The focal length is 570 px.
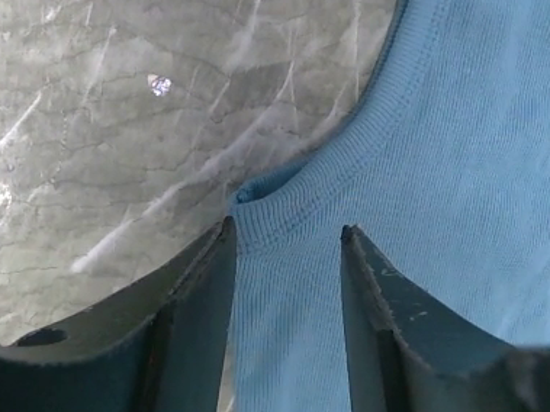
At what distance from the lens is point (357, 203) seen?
21.2 cm

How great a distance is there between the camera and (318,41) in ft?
0.604

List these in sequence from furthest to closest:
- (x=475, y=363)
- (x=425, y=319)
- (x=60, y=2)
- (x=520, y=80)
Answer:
(x=520, y=80)
(x=60, y=2)
(x=425, y=319)
(x=475, y=363)

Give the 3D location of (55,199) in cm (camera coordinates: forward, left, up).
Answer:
(17.9, 6.7, 0.2)

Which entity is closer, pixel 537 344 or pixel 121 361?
pixel 121 361

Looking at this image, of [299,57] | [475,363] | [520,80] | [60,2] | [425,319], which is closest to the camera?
[475,363]

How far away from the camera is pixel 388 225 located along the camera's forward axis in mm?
220

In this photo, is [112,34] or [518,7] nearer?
[112,34]

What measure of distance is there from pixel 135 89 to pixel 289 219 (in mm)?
70

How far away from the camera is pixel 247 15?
0.174m

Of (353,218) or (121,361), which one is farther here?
(353,218)

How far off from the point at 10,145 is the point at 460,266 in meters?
0.176

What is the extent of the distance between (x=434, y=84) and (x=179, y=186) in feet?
0.322

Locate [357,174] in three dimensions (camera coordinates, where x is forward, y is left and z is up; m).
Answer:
(0.207, -0.031, 0.012)

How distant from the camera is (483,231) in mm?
236

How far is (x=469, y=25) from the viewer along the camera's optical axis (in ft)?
0.648

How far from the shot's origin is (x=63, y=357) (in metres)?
0.064

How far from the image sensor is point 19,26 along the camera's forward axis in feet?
0.518

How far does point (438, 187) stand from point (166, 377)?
161 mm

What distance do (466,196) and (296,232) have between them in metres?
0.073

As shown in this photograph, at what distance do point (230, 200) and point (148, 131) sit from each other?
36 mm

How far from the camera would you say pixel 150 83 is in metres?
0.174

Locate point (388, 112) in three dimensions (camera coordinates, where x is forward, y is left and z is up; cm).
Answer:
(20.1, -4.1, 3.4)
